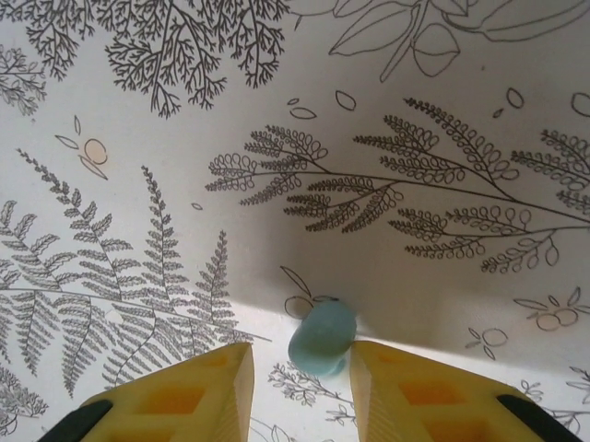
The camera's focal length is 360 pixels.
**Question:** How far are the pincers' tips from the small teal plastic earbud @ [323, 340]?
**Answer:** I'd put it at 7 millimetres.

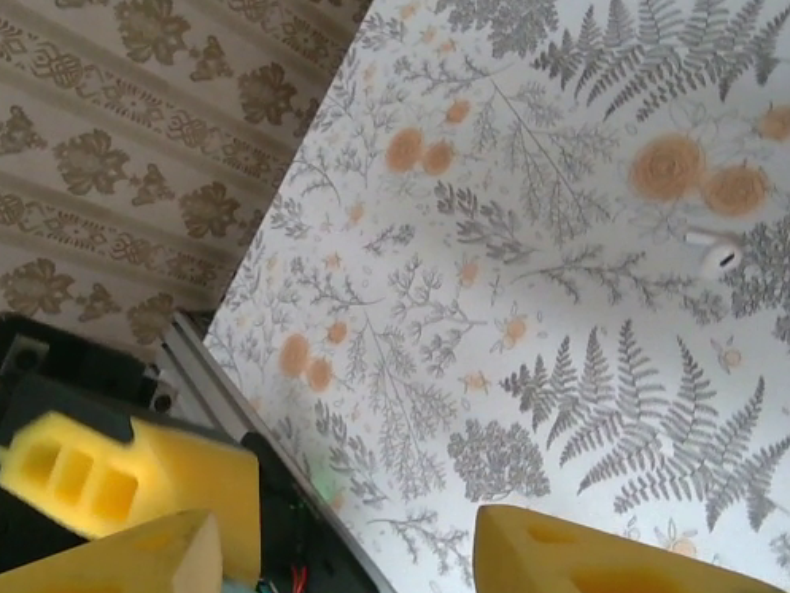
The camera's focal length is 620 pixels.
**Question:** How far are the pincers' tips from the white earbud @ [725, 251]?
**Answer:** I'd put it at 314 millimetres.

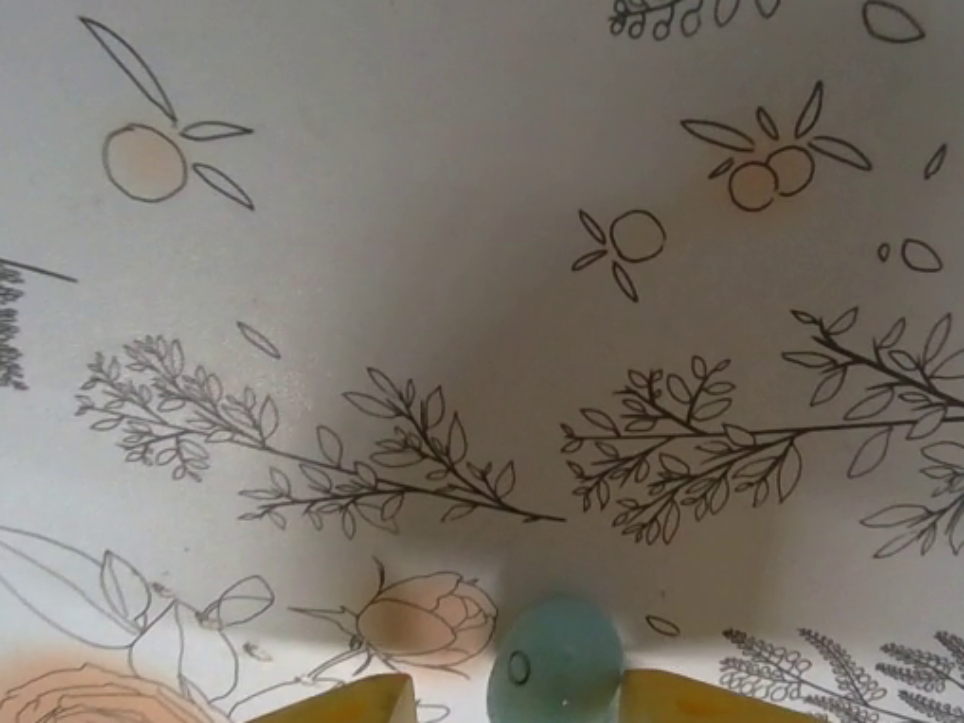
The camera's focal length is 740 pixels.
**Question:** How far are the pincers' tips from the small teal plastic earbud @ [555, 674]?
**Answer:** I'd put it at 6 millimetres.

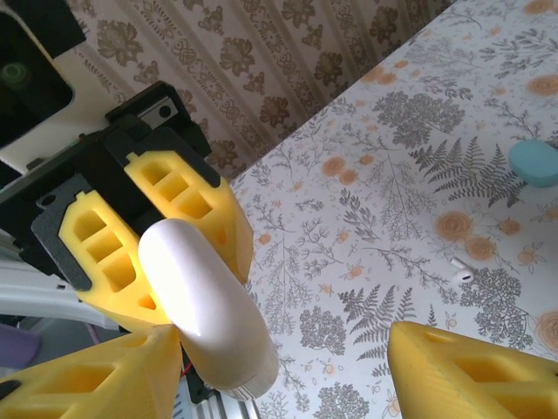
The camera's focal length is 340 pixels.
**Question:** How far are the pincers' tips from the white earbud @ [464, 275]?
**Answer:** I'd put it at 345 millimetres.

